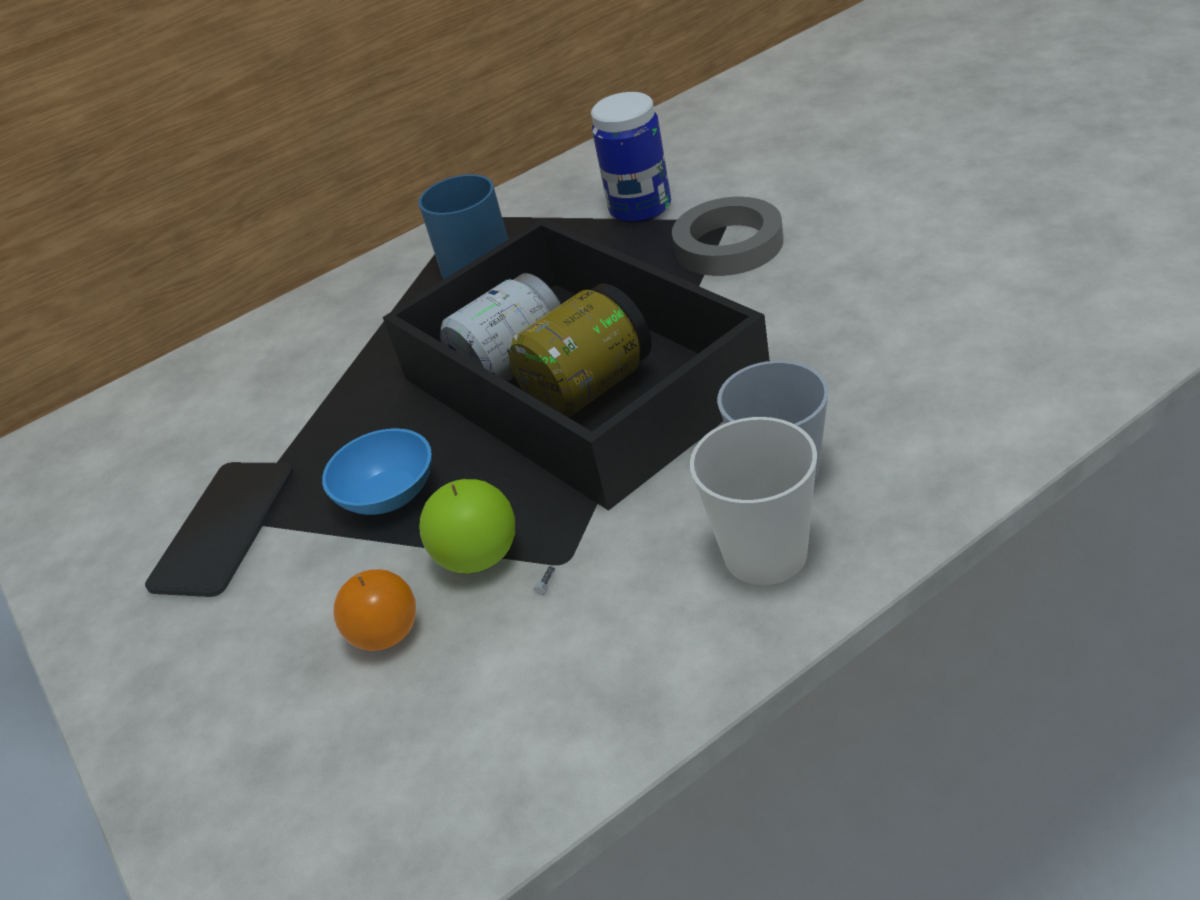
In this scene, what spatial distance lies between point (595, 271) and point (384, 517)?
32.6 cm

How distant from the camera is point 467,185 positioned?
1248 mm

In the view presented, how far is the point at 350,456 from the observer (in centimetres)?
102.6

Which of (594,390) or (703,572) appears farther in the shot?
(594,390)

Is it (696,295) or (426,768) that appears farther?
(696,295)

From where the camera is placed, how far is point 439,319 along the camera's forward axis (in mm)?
1125

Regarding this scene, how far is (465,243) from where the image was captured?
1207mm

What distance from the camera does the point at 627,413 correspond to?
3.008 feet

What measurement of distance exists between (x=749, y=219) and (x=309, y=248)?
60.8 cm

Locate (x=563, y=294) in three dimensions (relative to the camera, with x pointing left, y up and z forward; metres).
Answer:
(0.038, 0.160, 1.194)

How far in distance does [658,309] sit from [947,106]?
0.512 metres

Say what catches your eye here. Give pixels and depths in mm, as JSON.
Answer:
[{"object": "phone", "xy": [219, 530], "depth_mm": 1007}, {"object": "mug", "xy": [464, 226], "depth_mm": 1194}]

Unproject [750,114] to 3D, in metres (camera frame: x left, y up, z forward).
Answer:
(-0.185, 0.412, 1.425)

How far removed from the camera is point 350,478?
3.351ft

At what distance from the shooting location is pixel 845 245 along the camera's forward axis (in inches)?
46.18

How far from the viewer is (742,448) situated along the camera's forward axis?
2.827ft

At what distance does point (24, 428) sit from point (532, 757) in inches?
28.68

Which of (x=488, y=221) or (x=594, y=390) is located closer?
(x=594, y=390)
